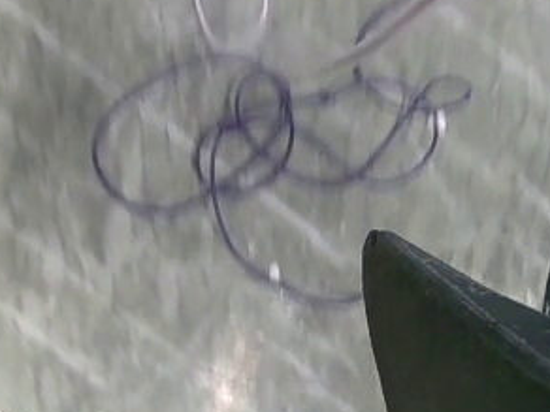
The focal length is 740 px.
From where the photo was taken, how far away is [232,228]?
0.330 m

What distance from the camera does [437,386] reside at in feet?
0.368

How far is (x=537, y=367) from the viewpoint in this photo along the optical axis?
3.38 inches

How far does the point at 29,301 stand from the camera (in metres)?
0.305

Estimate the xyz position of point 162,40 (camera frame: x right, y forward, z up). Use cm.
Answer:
(-5.0, 32.0, 7.3)

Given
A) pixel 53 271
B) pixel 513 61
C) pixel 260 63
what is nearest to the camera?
pixel 53 271

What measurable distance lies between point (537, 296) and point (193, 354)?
0.169 metres

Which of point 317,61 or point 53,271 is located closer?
point 53,271

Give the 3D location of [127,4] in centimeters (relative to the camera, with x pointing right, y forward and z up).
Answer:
(-6.5, 31.5, 8.9)

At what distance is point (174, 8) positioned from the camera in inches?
12.66

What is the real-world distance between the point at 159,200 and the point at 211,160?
2.9 cm

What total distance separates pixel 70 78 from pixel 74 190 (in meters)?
0.049

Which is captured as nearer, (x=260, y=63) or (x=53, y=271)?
(x=53, y=271)

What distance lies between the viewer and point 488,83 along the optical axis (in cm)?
36.6

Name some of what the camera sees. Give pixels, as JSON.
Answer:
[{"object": "dark wires", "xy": [240, 130]}]

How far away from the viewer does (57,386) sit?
0.309m

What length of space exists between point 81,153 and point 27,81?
0.039 meters

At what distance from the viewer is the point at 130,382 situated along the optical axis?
0.318 metres
